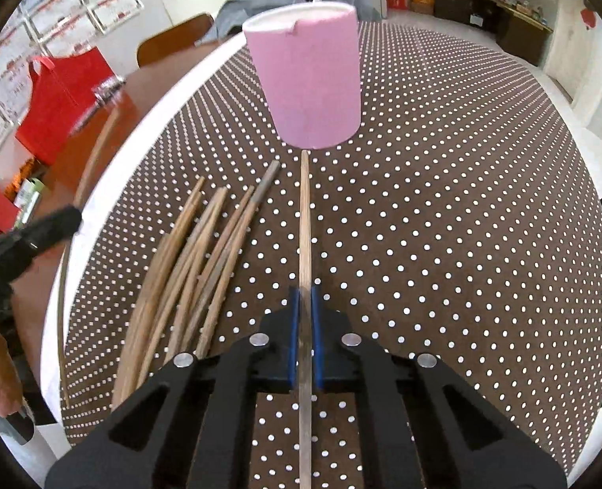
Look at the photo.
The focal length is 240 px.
> Which of these is closer to the viewer: the point at <476, 337> or the point at <359, 347>? Use a full sentence.
Between the point at <476, 337> and the point at <359, 347>, the one that comes first in depth is the point at <359, 347>.
> Which of these is closer to the viewer: the point at <421, 424> or the point at <469, 56>? Use a full sentence.
Between the point at <421, 424> and the point at <469, 56>, the one that comes first in depth is the point at <421, 424>.
> Could you estimate how far the point at <358, 348> is from the camera? Use a full sentence.
The distance between the lens and the point at <358, 348> is 3.0 in.
